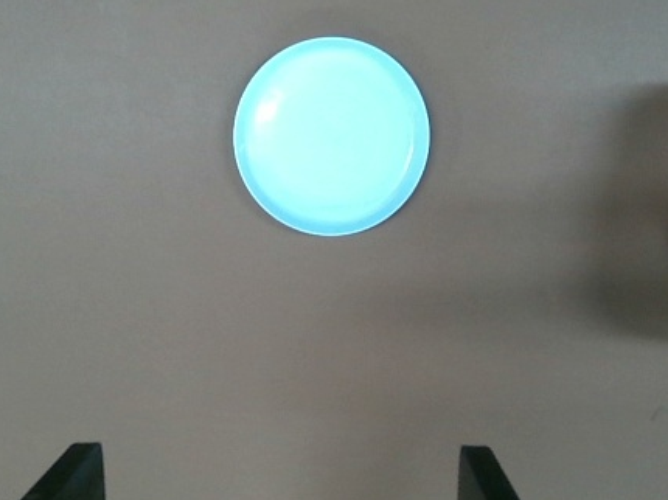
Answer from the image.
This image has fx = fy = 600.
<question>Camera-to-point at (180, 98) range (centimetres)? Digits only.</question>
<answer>58.0</answer>
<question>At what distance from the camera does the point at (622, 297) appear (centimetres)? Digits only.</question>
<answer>62.0</answer>
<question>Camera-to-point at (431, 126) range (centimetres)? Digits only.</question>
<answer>58.9</answer>
